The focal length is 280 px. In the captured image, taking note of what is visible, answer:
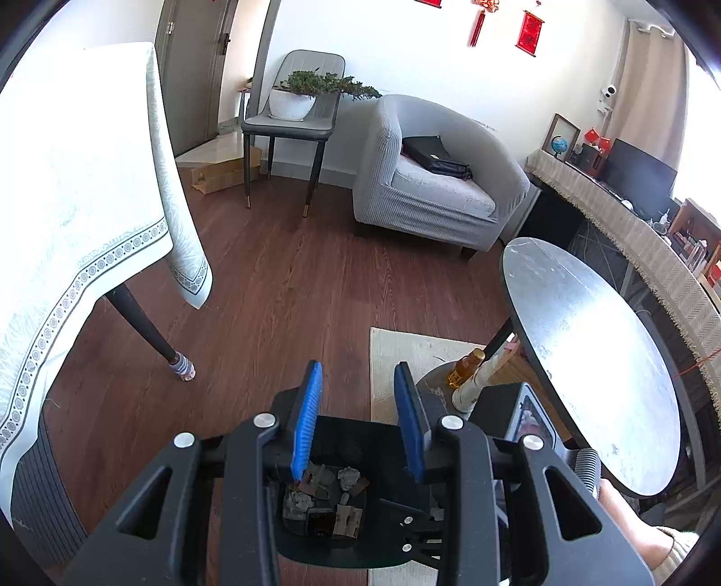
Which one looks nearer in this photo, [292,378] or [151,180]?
[151,180]

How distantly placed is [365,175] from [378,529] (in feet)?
3.700

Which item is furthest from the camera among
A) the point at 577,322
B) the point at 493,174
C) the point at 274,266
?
the point at 493,174

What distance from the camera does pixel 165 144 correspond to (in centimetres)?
24.5

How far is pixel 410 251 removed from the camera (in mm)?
1263

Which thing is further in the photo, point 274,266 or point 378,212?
point 378,212

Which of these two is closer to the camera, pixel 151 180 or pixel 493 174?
pixel 151 180

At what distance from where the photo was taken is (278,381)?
0.680 meters

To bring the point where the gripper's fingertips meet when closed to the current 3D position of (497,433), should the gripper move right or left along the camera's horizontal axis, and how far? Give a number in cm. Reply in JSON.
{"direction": "right", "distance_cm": 7.1}

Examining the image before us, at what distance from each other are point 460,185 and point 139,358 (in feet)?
4.409

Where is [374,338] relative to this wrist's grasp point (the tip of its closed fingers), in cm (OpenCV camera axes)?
(5.1, 8.8, 72.6)

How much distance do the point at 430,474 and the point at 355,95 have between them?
1.444m

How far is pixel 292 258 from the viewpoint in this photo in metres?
1.038

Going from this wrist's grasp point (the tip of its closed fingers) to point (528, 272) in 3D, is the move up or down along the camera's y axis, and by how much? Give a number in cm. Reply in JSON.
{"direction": "up", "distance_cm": 6.9}

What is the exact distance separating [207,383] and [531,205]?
1793mm

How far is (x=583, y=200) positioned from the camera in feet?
3.221

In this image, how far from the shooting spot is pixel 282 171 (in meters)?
1.560

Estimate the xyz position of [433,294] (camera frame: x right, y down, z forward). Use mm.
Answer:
(301, -17, 1079)

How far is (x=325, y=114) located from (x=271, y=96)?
315 millimetres

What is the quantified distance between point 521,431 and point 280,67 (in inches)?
66.04

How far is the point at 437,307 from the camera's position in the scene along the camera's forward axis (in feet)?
3.382

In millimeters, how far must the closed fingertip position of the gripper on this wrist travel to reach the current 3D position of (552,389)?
186

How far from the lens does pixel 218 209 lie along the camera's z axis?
3.895ft

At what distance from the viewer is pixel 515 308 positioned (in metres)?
0.254

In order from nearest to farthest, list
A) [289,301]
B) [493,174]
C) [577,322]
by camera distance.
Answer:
1. [577,322]
2. [289,301]
3. [493,174]

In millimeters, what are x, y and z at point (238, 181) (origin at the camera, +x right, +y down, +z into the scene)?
(-681, -667, 1379)

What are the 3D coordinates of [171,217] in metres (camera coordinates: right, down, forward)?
(-0.260, -0.113, 0.311)
